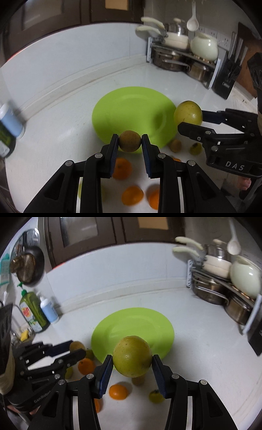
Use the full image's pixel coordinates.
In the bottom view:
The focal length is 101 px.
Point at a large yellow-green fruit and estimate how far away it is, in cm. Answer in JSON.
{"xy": [132, 356], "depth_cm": 10.0}
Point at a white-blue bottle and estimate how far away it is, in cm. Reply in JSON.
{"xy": [49, 310], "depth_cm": 34.5}
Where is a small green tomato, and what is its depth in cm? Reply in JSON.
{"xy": [156, 396], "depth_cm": 13.7}
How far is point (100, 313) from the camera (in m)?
0.380
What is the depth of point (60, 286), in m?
0.363
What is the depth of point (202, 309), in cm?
32.3
